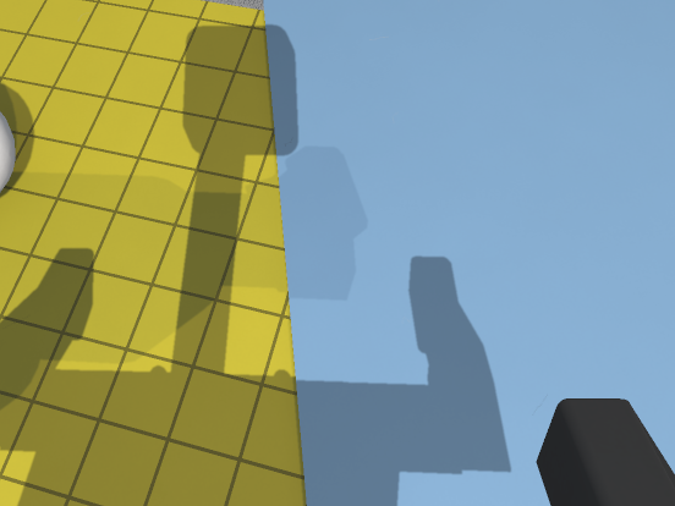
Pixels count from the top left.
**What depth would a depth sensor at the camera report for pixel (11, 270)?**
188mm

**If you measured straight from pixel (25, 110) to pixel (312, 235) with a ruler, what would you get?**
117mm

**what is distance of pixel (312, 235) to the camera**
189mm

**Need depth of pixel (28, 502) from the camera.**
161mm

